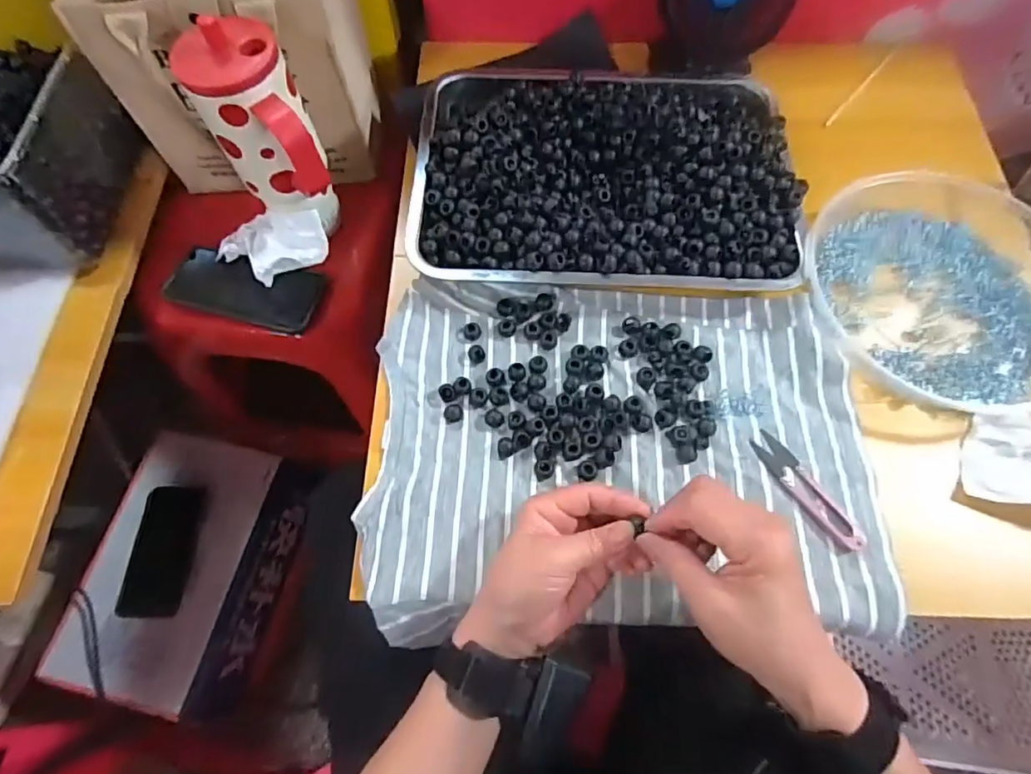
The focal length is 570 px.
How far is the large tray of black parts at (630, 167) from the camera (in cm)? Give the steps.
Endpoints: (413, 174), (804, 187)
Actual size ≈ 36.4 cm
Size in the image = √((804 - 413)² + (187 - 174)²) = 391 px
Depth = focal length × actual size / size in the image = 570 × 36.4 / 391 = 53.1 cm
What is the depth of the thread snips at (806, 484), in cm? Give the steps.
Endpoints: (757, 439), (857, 551)
Actual size ≈ 11.3 cm
Size in the image = √((857 - 757)² + (551 - 439)²) = 150 px
Depth = focal length × actual size / size in the image = 570 × 11.3 / 150 = 42.9 cm
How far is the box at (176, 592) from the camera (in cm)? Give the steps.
Endpoints: (221, 440), (130, 709)
Actual size ≈ 40.2 cm
Size in the image = √((221 - 130)² + (709 - 440)²) = 284 px
Depth = focal length × actual size / size in the image = 570 × 40.2 / 284 = 80.7 cm
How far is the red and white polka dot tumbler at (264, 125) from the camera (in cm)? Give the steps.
Endpoints: (198, 15), (332, 233)
Actual size ≈ 23.8 cm
Size in the image = √((332 - 198)² + (233 - 15)²) = 256 px
Depth = focal length × actual size / size in the image = 570 × 23.8 / 256 = 53.0 cm
